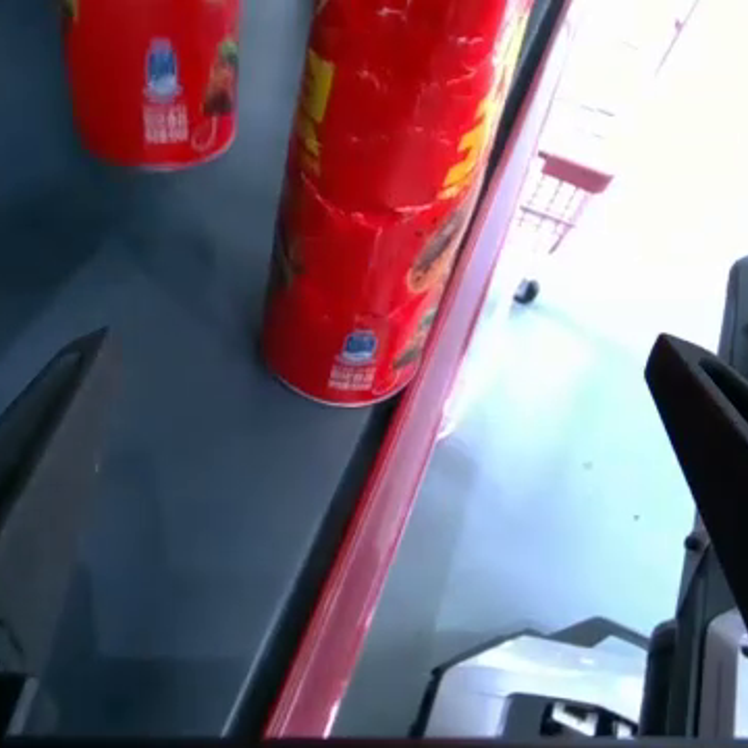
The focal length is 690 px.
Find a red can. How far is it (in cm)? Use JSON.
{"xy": [410, 61], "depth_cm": 15.3}
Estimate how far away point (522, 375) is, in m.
1.485
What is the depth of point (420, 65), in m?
0.154
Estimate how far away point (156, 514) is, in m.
0.230
